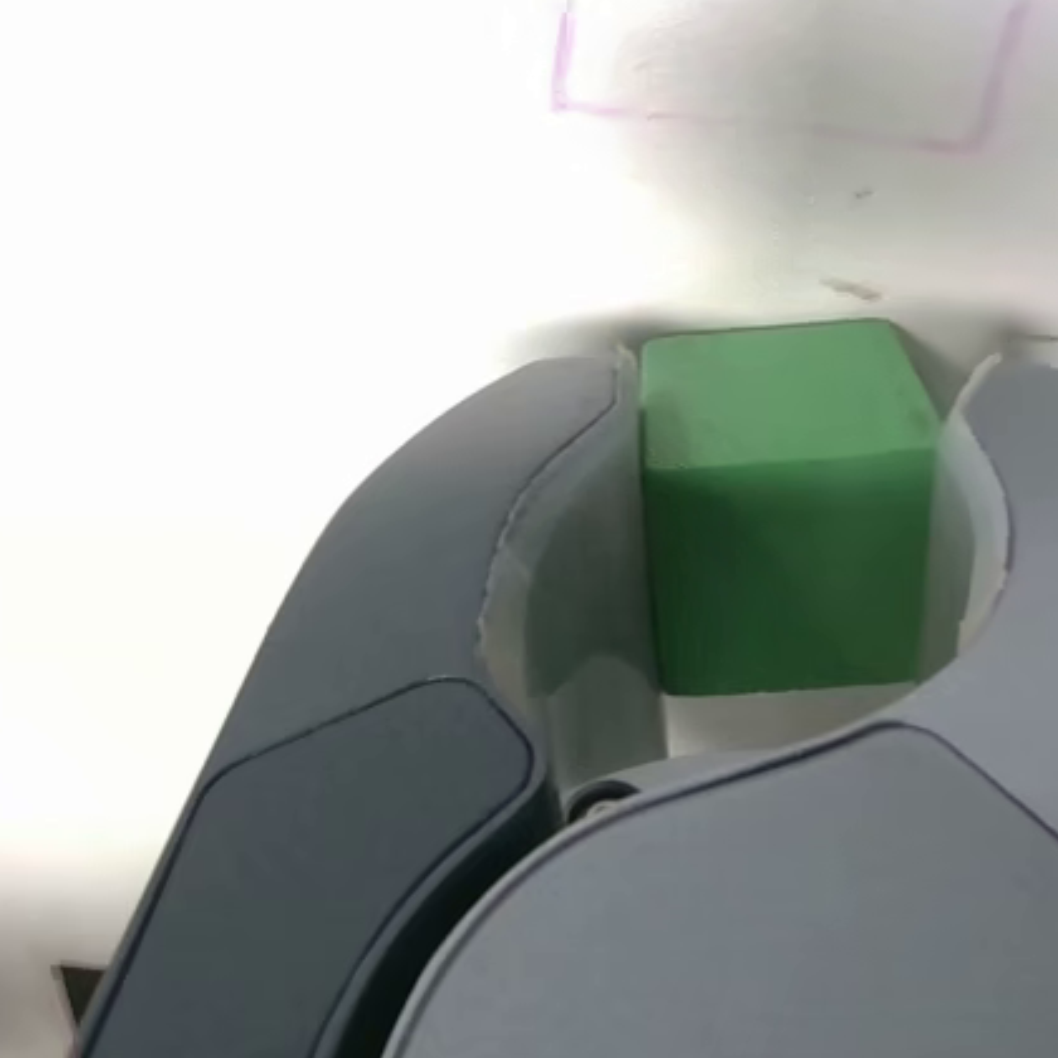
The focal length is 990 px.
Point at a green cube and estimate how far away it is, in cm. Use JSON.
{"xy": [789, 437], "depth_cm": 12.3}
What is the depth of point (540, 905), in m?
0.06
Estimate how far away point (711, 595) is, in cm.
12.7
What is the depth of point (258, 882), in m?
0.07
